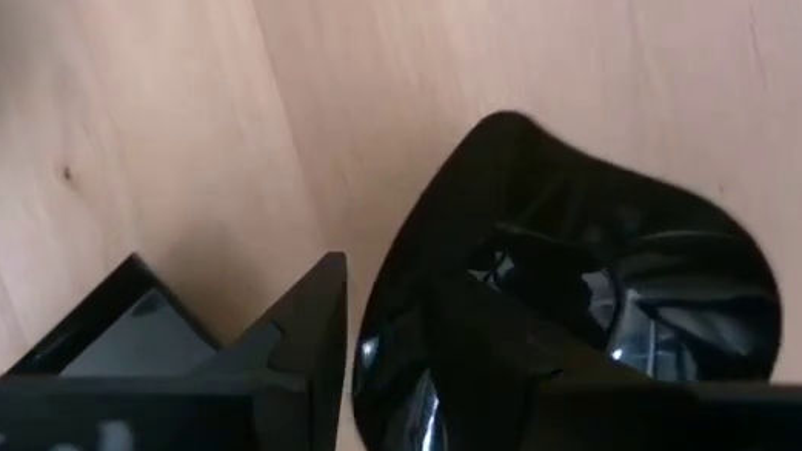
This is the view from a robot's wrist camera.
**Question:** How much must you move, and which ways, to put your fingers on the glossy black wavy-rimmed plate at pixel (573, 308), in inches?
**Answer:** 1.5 right / 0.0 down / 0.3 back

